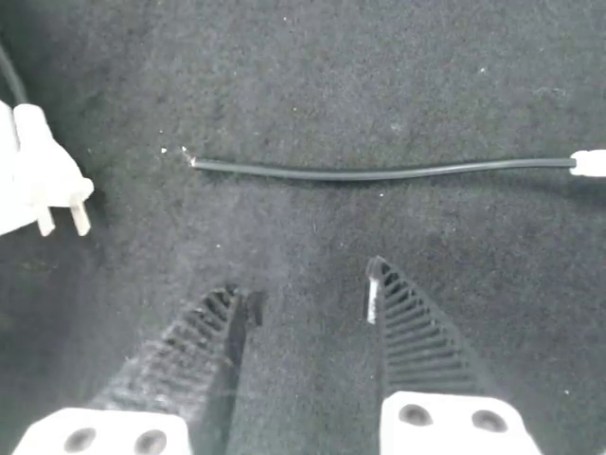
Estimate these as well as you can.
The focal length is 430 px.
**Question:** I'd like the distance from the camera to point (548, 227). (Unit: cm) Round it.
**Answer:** roughly 15 centimeters

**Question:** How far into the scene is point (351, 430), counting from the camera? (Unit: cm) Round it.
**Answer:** roughly 16 centimeters

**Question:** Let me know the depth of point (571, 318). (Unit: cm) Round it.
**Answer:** roughly 15 centimeters

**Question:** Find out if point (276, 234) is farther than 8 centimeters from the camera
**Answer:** yes

